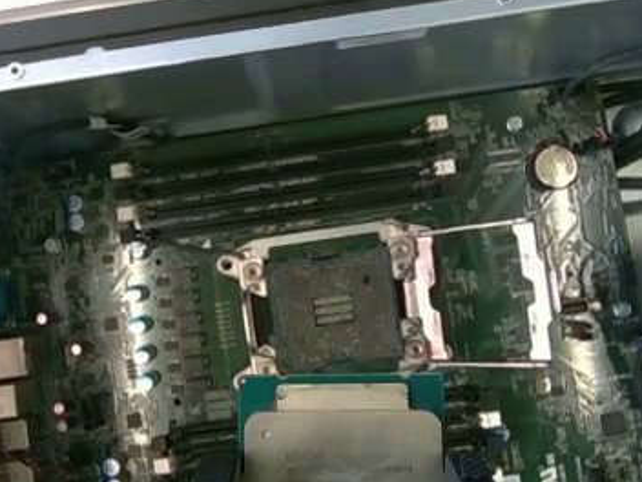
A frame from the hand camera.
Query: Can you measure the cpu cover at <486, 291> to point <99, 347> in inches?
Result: 7.3 inches.
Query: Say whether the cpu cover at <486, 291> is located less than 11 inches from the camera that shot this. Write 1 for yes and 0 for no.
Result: 0
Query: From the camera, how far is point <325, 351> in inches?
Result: 13.4 inches.
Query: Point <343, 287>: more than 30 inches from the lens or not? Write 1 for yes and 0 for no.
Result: 0
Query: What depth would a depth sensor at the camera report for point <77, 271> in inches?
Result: 13.5 inches.
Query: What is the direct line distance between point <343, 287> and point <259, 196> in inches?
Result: 2.3 inches.
